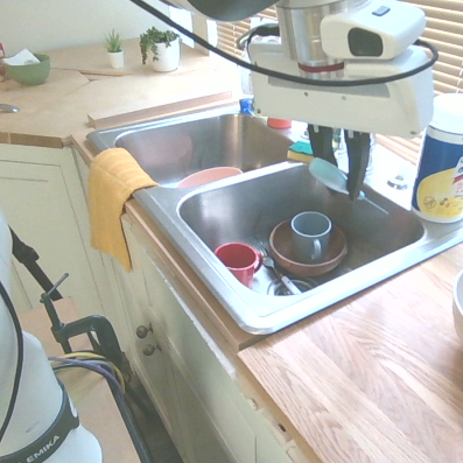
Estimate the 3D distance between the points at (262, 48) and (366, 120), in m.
0.136
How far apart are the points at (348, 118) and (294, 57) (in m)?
0.082
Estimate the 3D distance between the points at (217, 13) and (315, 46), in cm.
10.1
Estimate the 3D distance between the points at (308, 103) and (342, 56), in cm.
7.1
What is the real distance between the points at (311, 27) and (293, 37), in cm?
2.3
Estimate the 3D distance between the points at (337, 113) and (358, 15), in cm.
10.3
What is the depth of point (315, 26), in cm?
40.5
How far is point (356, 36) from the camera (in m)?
0.395
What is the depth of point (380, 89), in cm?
42.9
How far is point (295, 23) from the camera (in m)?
0.412
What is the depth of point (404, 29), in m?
0.389
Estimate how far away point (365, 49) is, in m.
0.397
